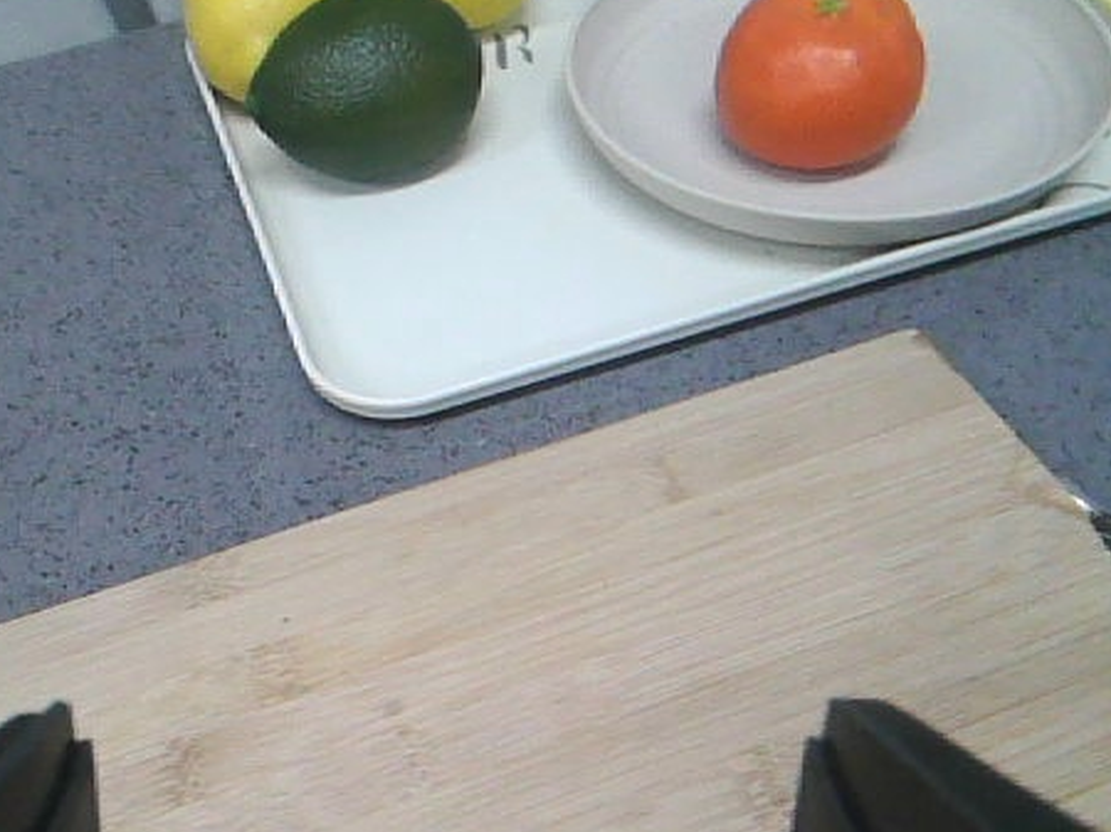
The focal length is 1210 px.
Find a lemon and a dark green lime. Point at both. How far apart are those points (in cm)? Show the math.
Lemon: pixel (240, 6), depth: about 46.3 cm
Dark green lime: pixel (369, 85), depth: about 42.7 cm
Offset across the image: about 6.6 cm
Depth offset = 46.3 - 42.7 = 3.6 cm
Distance = sqrt(offset across the image^2 + depth offset^2) = sqrt(6.6^2 + 3.6^2) = 7.5 cm
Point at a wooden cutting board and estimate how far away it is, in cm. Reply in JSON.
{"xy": [450, 741], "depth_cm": 30.2}
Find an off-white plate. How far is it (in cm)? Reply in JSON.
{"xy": [1020, 99], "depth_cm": 47.0}
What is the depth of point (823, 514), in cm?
33.9
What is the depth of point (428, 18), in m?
0.434
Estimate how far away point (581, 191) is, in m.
0.460
